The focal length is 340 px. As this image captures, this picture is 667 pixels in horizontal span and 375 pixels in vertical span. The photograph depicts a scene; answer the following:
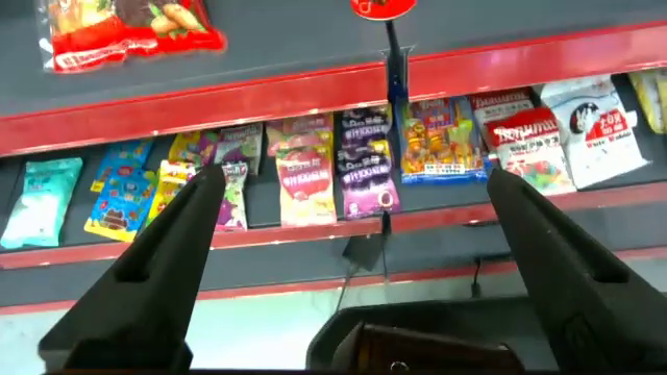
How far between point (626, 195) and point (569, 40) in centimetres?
55.1

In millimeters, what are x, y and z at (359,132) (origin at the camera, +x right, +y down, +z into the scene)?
(56, -128, 728)

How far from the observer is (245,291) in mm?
1091

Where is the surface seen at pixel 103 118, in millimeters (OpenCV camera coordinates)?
(-225, -73, 331)

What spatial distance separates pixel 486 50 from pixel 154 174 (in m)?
0.75

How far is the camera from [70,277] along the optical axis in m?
1.04

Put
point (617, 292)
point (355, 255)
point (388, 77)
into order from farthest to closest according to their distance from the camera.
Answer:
point (355, 255) > point (388, 77) > point (617, 292)

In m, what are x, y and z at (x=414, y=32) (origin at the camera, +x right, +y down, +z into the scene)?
(0.071, -0.140, 0.296)

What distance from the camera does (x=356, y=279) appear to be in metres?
1.06

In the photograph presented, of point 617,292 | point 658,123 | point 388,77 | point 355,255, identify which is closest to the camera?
point 617,292

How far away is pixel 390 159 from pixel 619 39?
1.441 ft

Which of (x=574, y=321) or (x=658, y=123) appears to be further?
(x=658, y=123)

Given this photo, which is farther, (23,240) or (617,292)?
(23,240)

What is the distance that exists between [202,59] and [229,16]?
0.06 m

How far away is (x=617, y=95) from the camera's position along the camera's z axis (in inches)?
25.96

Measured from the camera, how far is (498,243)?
989mm

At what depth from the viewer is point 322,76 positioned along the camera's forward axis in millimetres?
291

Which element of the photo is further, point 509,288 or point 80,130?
point 509,288

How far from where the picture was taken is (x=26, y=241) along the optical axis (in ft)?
2.45

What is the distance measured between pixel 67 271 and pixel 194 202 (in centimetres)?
126.5

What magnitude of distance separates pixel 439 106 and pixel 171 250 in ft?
2.32

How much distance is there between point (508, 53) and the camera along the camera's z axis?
28.0cm

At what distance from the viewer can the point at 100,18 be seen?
12.29 inches
